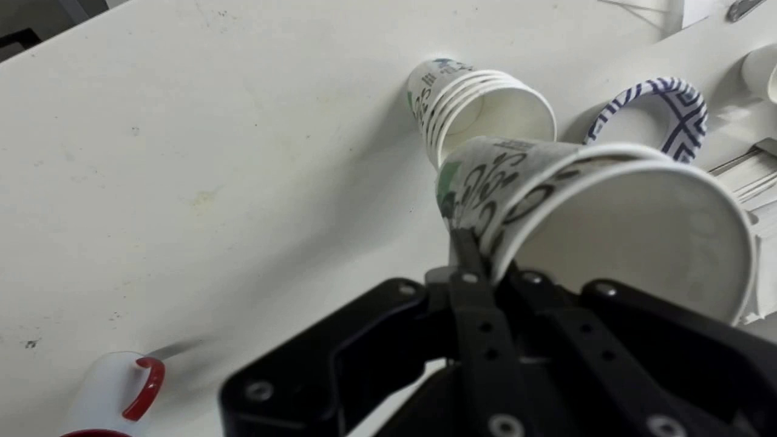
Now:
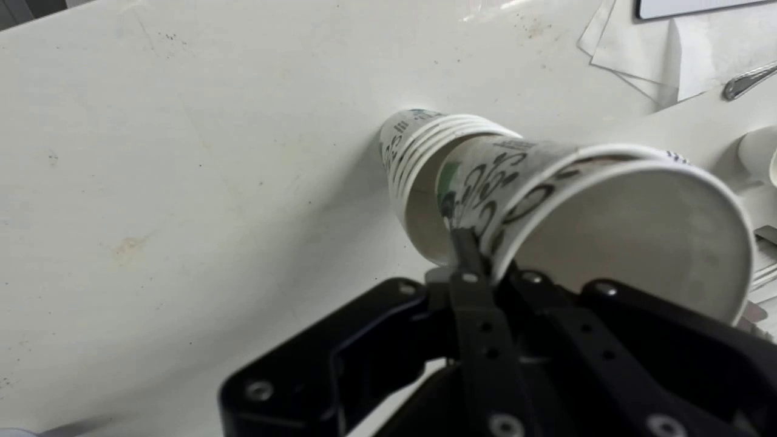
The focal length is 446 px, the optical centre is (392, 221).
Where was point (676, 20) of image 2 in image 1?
out of view
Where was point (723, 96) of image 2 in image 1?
[728, 18]
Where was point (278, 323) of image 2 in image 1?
[330, 255]
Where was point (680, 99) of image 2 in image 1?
[684, 26]
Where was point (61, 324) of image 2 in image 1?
[155, 266]
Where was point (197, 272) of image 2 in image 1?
[260, 216]
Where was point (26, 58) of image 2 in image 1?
[105, 44]
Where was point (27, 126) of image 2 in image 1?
[112, 103]
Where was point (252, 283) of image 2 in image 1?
[306, 222]
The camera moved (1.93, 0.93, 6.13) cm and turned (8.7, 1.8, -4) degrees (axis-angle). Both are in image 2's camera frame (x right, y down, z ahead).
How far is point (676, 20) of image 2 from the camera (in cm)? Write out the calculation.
Same point in image 1: out of view, so can't triangulate
Depth by eye ≈ 40.0 cm
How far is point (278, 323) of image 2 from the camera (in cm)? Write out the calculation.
Same point in image 1: (330, 255)
Lens distortion: small
Without the rotation = (330, 255) rotated by (-8.7, -1.8, 4) degrees = (309, 320)
Parallax in x = 309 - 278 = 31 px
Pixels from centre = 309 - 392 = -83 px
Depth = (focal length × move right - pixels from centre × move ahead) / parallax = (446 × 1.93 - (-83) × 6.13) / 31 = (860.78 - (-508.79)) / 31 = 1369.57 / 31 = 44.2 cm
